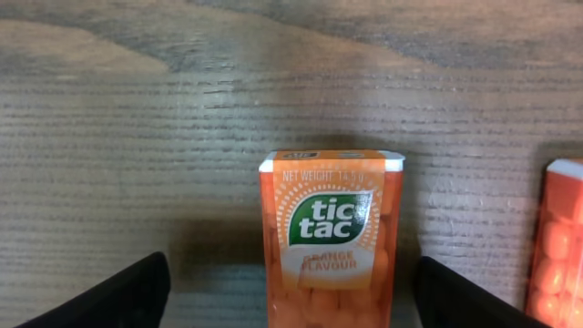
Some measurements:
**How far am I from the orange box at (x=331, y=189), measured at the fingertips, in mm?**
37 mm

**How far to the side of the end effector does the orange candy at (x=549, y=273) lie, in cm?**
Right 8.0 cm

